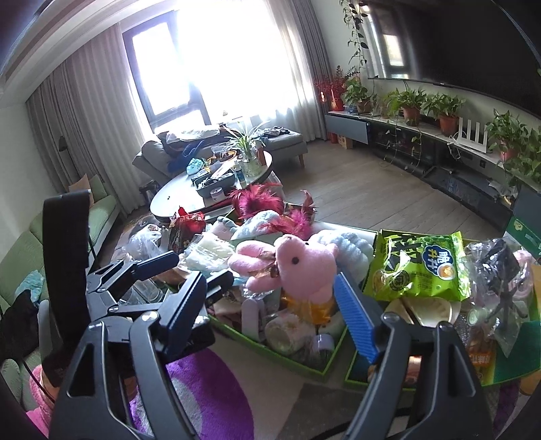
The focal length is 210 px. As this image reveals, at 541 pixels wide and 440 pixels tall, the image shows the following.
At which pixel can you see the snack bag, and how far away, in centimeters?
(419, 267), 17.4 centimeters

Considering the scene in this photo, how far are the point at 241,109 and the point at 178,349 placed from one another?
250.5cm

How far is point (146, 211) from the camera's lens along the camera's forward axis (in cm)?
206.9

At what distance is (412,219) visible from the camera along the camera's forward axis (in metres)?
1.023

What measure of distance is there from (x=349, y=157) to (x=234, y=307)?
77.93 inches

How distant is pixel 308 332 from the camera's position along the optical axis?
0.180 metres

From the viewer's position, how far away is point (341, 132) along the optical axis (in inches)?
78.75

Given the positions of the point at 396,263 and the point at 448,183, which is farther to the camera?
the point at 448,183

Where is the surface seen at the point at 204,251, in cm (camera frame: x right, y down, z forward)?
(-9.2, 4.2, 26.7)

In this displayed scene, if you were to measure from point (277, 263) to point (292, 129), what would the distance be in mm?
2462

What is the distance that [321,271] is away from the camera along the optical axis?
6.53 inches

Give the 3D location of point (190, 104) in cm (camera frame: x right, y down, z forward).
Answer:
(-94.6, -133.5, 199.4)

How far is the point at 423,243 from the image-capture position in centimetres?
19.7

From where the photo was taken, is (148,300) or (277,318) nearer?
(277,318)

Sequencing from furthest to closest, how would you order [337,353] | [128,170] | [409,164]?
[128,170] → [409,164] → [337,353]

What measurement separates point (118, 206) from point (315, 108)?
8.741 ft

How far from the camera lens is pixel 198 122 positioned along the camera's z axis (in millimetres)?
2134

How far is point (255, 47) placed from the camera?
69.30 inches
